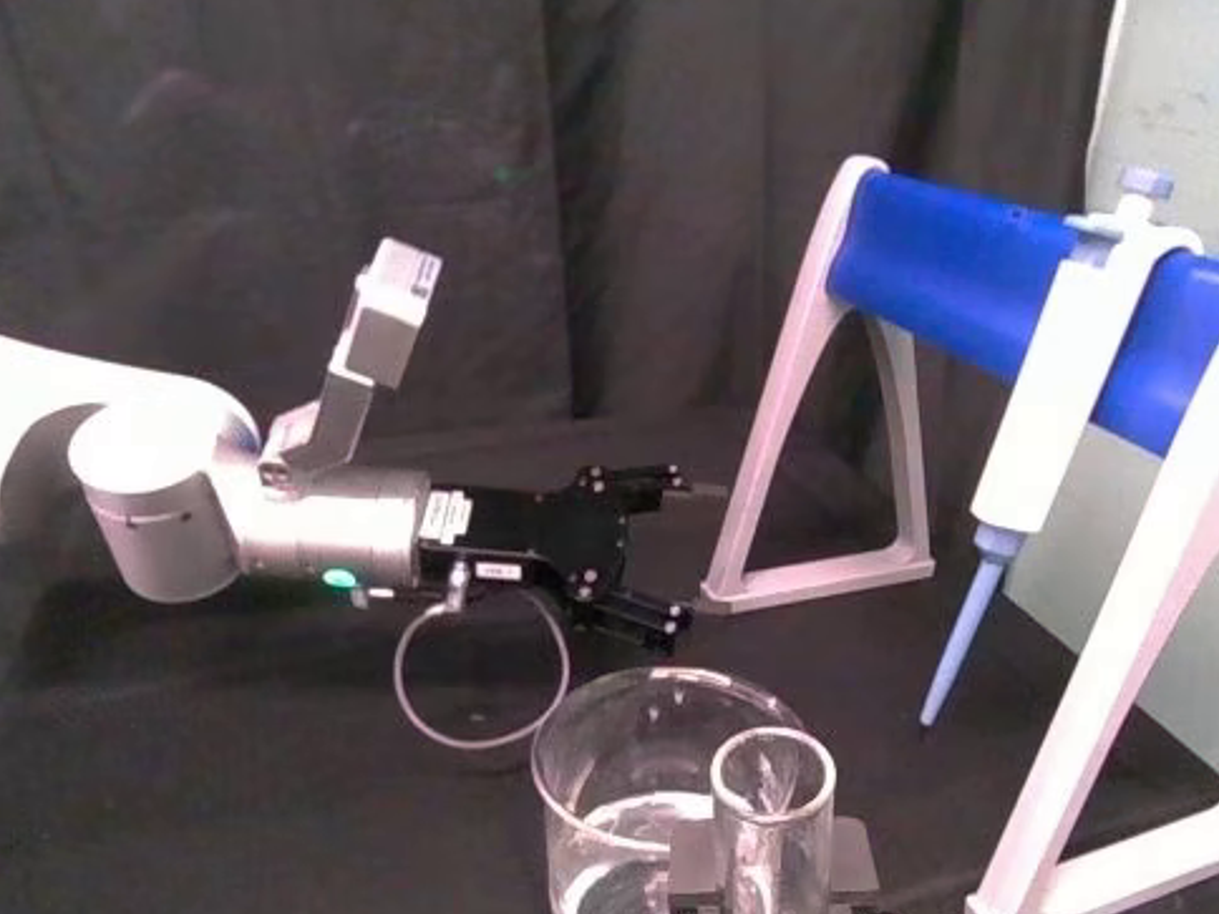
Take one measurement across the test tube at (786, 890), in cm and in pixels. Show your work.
Real size ≈ 1.5 cm
Edges: (721, 890), (827, 890)
Apparent size = 827 - 721 = 106 px
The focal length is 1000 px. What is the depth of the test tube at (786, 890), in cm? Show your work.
Depth = focal length × real size / apparent size = 1000 × 1.5 / 106 = 14.2 cm
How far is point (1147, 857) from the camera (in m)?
0.442
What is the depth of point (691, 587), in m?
0.666
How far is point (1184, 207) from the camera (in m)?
0.825
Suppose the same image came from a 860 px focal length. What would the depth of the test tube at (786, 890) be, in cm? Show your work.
Depth = focal length × real size / apparent size = 860 × 1.5 / 106 = 12.2 cm
